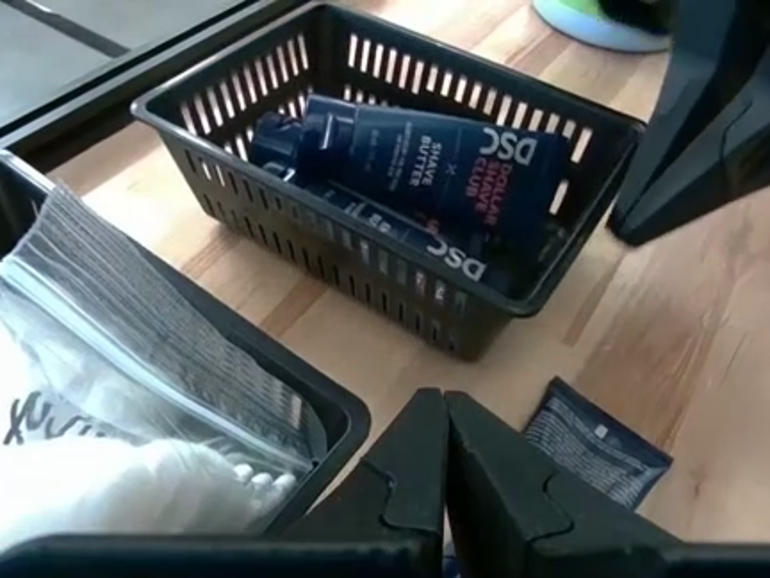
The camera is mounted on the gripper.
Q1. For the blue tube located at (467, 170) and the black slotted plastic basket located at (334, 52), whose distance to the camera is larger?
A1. black slotted plastic basket

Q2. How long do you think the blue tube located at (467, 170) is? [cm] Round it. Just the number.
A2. 10

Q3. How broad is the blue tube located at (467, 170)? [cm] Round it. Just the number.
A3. 4

